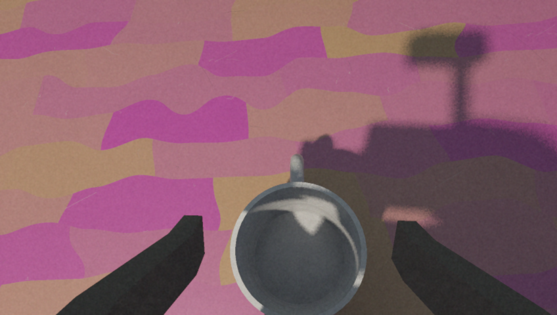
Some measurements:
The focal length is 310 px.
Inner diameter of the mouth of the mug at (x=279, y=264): 8 centimetres
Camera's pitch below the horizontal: 68°
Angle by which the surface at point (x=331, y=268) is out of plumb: 90°
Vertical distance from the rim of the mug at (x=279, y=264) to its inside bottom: 7 centimetres
